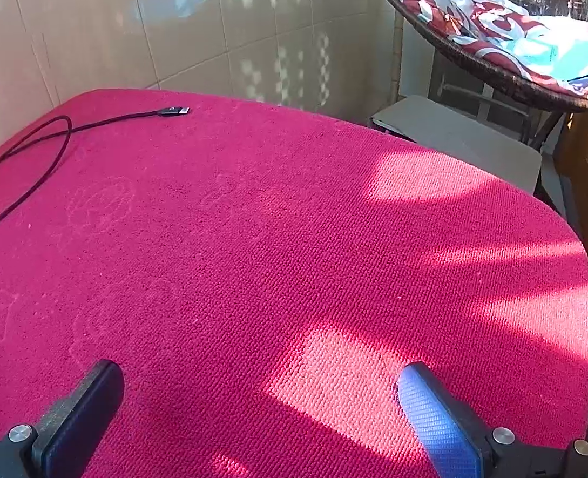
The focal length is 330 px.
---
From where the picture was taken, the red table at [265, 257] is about 15.1 centimetres away.
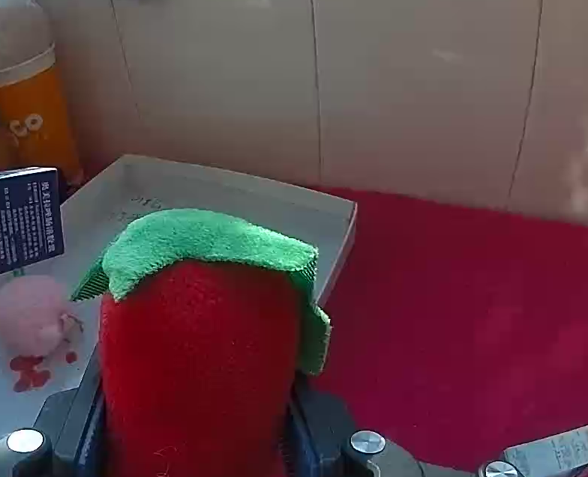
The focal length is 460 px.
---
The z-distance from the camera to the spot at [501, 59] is 35.0 centimetres.
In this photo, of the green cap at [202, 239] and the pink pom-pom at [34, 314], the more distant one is the pink pom-pom.
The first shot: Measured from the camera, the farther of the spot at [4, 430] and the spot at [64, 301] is the spot at [64, 301].
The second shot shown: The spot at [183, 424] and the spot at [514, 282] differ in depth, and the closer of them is the spot at [183, 424].
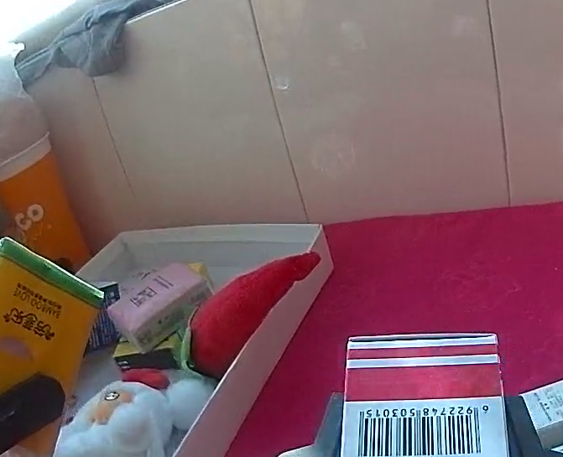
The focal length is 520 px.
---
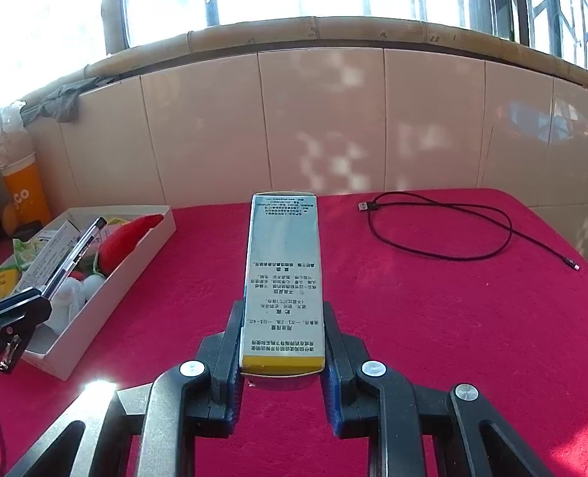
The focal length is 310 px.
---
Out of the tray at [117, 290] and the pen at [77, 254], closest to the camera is the pen.
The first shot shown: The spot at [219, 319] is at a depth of 12.9 centimetres.
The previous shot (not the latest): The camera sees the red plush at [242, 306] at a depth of 31.4 centimetres.
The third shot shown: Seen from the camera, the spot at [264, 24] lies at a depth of 43.7 centimetres.
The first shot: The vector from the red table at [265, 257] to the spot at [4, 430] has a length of 15.4 centimetres.
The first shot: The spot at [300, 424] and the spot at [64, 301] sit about 13.1 centimetres from each other.
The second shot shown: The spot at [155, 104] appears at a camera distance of 45.6 centimetres.
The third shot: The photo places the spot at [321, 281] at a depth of 41.5 centimetres.
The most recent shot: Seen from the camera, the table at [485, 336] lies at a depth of 24.2 centimetres.
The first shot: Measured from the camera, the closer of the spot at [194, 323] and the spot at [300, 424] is the spot at [300, 424].
